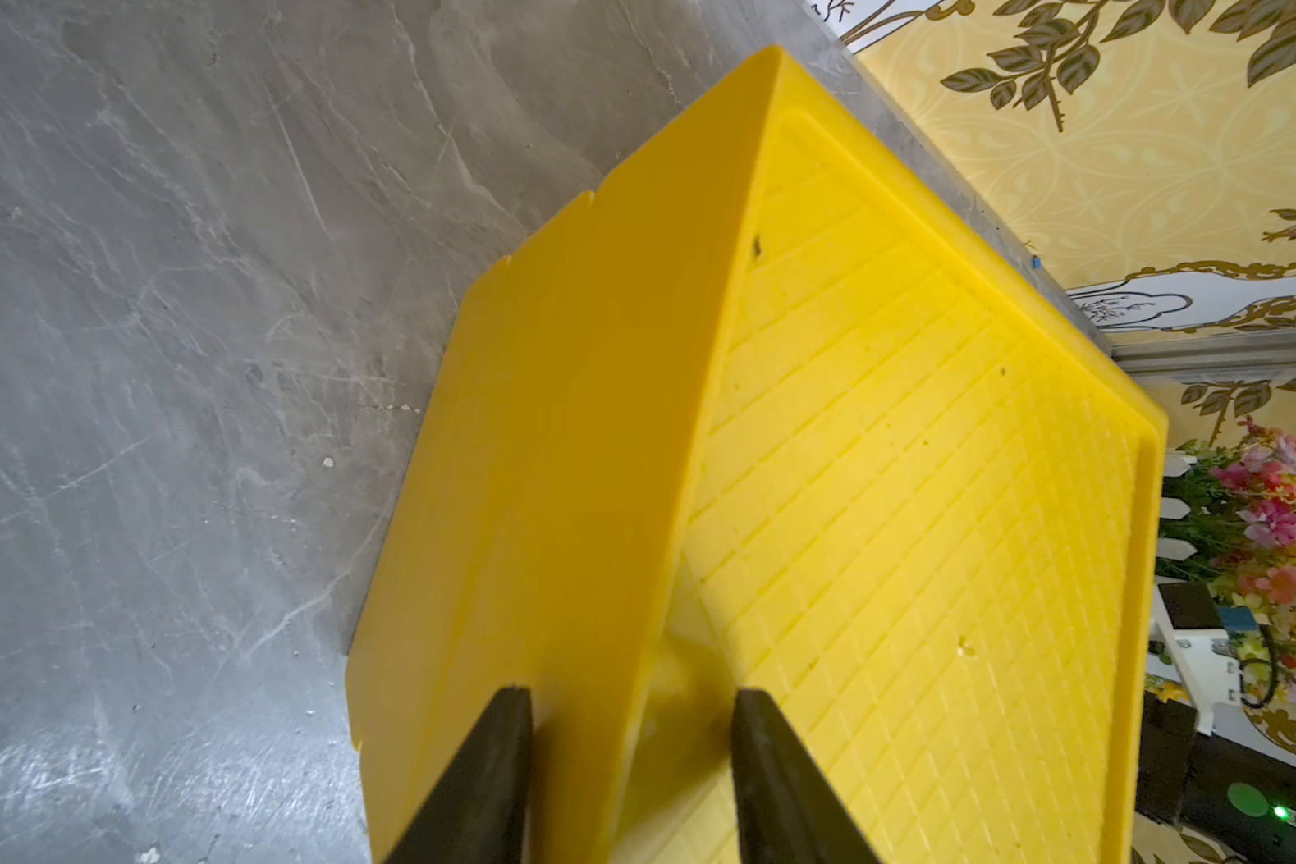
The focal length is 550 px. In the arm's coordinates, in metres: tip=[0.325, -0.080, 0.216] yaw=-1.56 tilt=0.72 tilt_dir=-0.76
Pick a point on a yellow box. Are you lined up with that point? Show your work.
Yellow box: pixel (785, 460)
Going straight down, the gripper lands at: (622, 722)
Gap right in the picture ≈ 0.030 m
Gap up in the picture ≈ 0.042 m
Picture right, in the arm's axes = (cos(yaw), sin(yaw)) = (cos(-1.56), sin(-1.56)) = (0.011, -1.000)
Picture up, in the arm's axes = (-sin(yaw), cos(yaw)) = (1.000, 0.011)
Move = gap right * picture right + gap up * picture up = 0.030 * (0.011, -1.000) + 0.042 * (1.000, 0.011) = (0.042, -0.030) m
Target = tip + move = (0.325, -0.080) + (0.042, -0.030) = (0.367, -0.110) m
Distance to move = sqrt(0.042^2 + (-0.030)^2) = 0.052 m
Lined up (within 0.02 m)? 0.052 >= 0.02, so no
